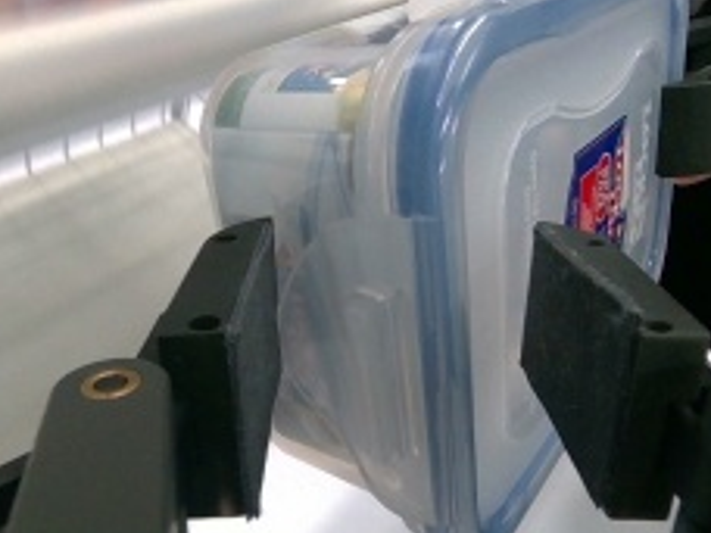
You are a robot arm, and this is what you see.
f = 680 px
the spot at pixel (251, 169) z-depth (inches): 4.8
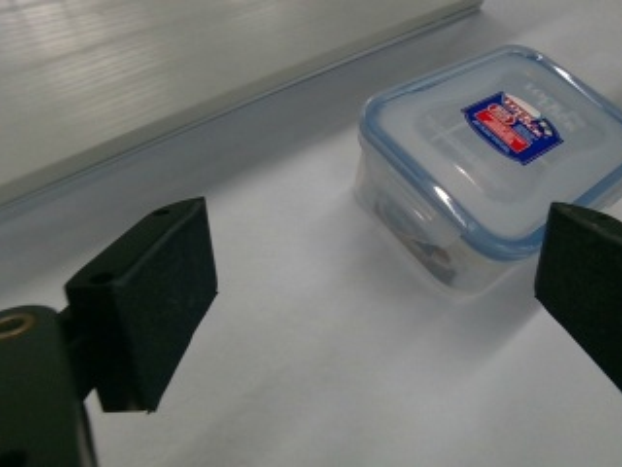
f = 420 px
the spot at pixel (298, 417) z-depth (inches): 6.0
